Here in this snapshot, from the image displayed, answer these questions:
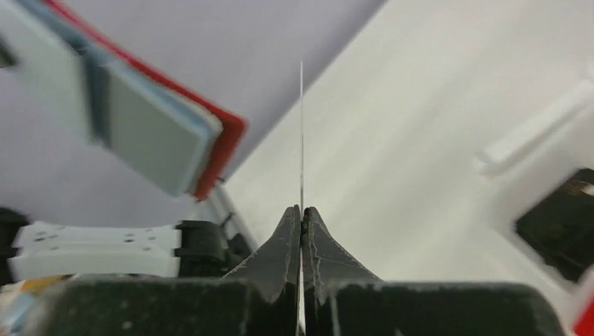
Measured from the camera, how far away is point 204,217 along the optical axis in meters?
0.817

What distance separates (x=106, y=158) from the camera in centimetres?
74.9

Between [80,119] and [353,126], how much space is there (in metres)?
0.515

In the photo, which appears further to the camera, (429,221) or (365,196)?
(365,196)

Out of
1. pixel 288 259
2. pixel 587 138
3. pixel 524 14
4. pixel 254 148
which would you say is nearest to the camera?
pixel 288 259

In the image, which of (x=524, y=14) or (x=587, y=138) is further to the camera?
(x=524, y=14)

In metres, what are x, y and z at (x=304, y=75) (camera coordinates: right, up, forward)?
(0.018, 0.212, 0.846)

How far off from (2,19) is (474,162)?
456mm

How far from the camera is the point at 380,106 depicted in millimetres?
642

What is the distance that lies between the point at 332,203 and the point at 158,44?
0.442m

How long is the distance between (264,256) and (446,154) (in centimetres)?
46.6

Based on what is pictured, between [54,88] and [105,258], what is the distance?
1.187ft

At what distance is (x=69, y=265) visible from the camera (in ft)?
1.560

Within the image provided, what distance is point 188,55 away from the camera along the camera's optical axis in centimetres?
72.9

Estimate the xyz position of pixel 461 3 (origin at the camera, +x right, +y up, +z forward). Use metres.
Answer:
(0.293, 0.293, 0.648)

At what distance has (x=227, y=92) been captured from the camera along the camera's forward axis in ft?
2.597

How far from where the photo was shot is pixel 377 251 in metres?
0.495

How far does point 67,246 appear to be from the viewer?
1.558 ft

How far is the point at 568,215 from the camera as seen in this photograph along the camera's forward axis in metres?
0.358

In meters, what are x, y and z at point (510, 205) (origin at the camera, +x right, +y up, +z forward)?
(0.245, -0.043, 0.413)

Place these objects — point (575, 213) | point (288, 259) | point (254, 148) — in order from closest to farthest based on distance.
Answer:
point (288, 259) → point (575, 213) → point (254, 148)

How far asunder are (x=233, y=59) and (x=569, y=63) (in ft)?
1.889

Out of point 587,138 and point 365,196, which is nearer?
point 587,138
